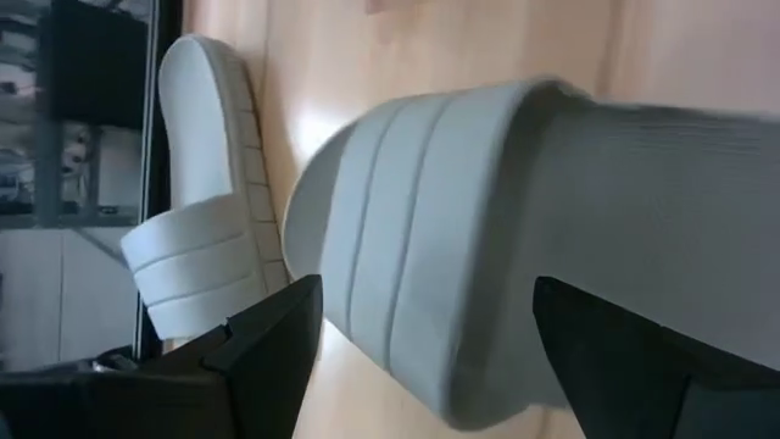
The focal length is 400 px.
<question>hand lined up w/ the grey slide to within 20 millimeters?</question>
<answer>nope</answer>
<question>Give me the side offset to the wide strap at pixel (x=190, y=249), measured from the fingertips. Answer in a sentence.</question>
<answer>The side offset from the fingertips to the wide strap at pixel (x=190, y=249) works out to 126 millimeters to the left.</answer>
<question>What is the distance between the camera and the grey slide? Answer in a sentence.</question>
<answer>Along the camera's viewing axis, the grey slide is 109 millimeters out.</answer>
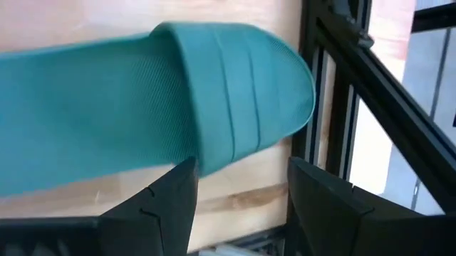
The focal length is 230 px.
<question>Give me the side offset to the teal slide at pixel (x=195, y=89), measured from the fingertips. Answer in a sentence.</question>
<answer>The side offset from the fingertips to the teal slide works out to 28 millimeters to the left.</answer>
<question>What is the distance between the camera and the teal slide? Answer in a sentence.</question>
<answer>Along the camera's viewing axis, the teal slide is 130 millimeters out.</answer>
